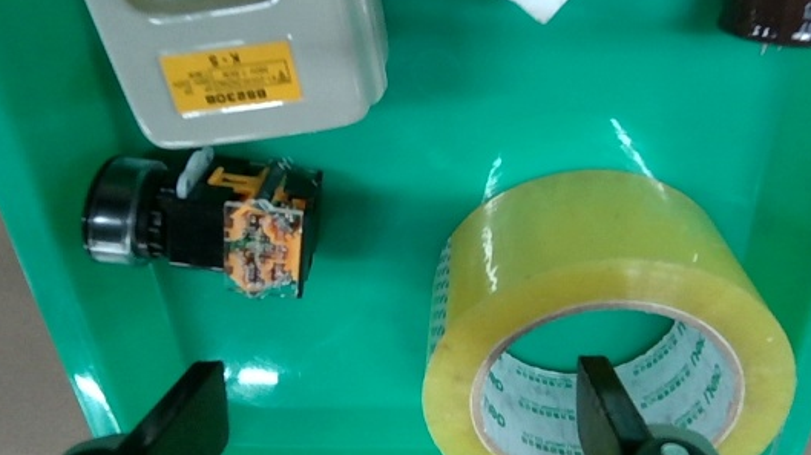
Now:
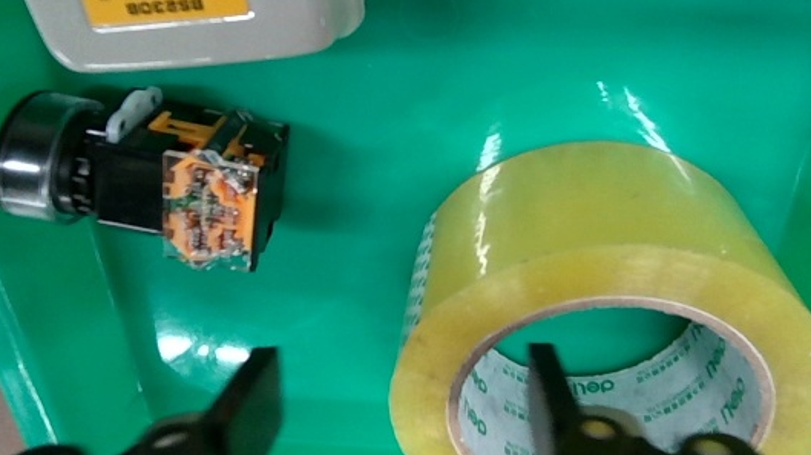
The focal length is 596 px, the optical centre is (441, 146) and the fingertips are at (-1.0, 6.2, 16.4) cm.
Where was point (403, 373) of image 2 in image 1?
[433, 376]
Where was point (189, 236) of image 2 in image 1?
[245, 271]
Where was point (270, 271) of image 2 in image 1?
[310, 296]
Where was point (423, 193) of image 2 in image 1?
[439, 221]
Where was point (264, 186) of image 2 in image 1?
[307, 225]
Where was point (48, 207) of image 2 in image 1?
[128, 254]
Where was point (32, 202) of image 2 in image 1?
[116, 250]
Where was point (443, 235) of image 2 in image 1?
[459, 257]
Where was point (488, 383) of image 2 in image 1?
[504, 383]
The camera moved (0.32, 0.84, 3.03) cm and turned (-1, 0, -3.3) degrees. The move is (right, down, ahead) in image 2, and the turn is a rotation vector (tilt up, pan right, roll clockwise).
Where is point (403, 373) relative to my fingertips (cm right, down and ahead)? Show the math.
In image 1: (433, 376)
Lens distortion: small
With the camera's turn undone = (433, 376) rotated by (1, 0, 3.3) degrees = (420, 363)
Disparity in x = 420 - 403 = 17 px
Pixels from centre = 420 - 441 = -21 px
Depth = (focal length * move right - pixels from centre * move ahead) / disparity = (596 * 0.32 - (-21) * 3.03) / 17 = (190.72 - (-63.63)) / 17 = 254.35 / 17 = 15.0 cm
Right of the camera = (x - centre x) * depth / focal length = (403 - 441) * 15.0 / 596 = -1.0 cm
Down from the camera = (y - centre y) * depth / focal length = (373 - 146) * 15.0 / 596 = 5.7 cm
From the fingertips = (right, down, depth) - fingertips = (-1.0, 5.7, 15.0) - (-1.0, 6.2, 16.4) = (0.0, -0.5, -1.4) cm
Between the fingers? yes
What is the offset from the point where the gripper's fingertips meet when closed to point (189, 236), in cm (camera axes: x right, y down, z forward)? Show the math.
In image 1: (245, 271)
Lens distortion: small
With the camera's turn undone = (245, 271) rotated by (1, 0, 3.3) degrees = (239, 249)
Disparity in x = 239 - 189 = 50 px
Pixels from centre = 239 - 441 = -202 px
Depth = (focal length * move right - pixels from centre * move ahead) / disparity = (596 * 0.32 - (-202) * 3.03) / 50 = (190.72 - (-612.06)) / 50 = 802.78 / 50 = 16.1 cm
Right of the camera = (x - centre x) * depth / focal length = (189 - 441) * 16.1 / 596 = -6.8 cm
Down from the camera = (y - centre y) * depth / focal length = (236 - 146) * 16.1 / 596 = 2.4 cm
From the fingertips = (right, down, depth) - fingertips = (-6.8, 2.4, 16.1) - (-1.0, 6.2, 16.4) = (-5.8, -3.8, -0.3) cm
Between the fingers? no
